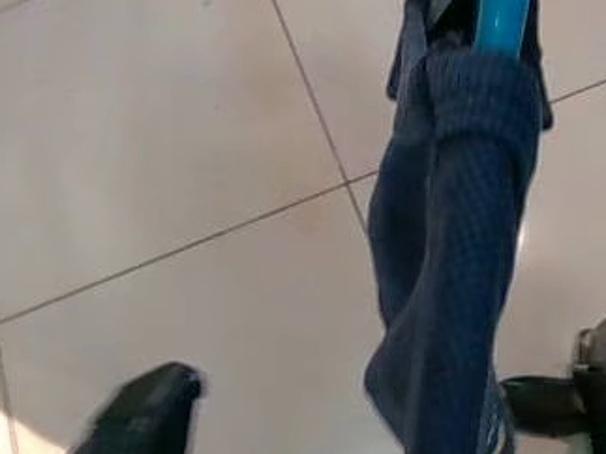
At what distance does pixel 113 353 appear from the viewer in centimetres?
92.2

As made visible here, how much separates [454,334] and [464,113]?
28 millimetres

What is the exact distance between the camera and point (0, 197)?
1014 mm

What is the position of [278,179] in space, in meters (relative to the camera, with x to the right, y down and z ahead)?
(-0.031, -0.059, 0.974)

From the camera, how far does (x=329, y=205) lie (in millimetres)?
948

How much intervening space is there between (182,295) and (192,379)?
84.3cm

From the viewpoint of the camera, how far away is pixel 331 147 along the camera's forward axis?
974mm

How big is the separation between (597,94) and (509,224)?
3.016 feet

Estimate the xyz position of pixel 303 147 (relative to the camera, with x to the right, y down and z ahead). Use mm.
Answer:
(0, -101, 987)

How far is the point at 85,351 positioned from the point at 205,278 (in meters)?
0.17

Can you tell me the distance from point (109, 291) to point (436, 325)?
2.949ft

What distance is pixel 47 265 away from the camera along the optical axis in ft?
3.18

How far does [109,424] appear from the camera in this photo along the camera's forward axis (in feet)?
0.29

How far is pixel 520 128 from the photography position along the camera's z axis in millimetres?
96

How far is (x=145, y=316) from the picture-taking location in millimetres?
932

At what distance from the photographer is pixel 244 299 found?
919 mm

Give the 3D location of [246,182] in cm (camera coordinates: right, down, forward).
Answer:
(-7.2, -5.5, 97.9)

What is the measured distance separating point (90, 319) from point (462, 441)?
897mm
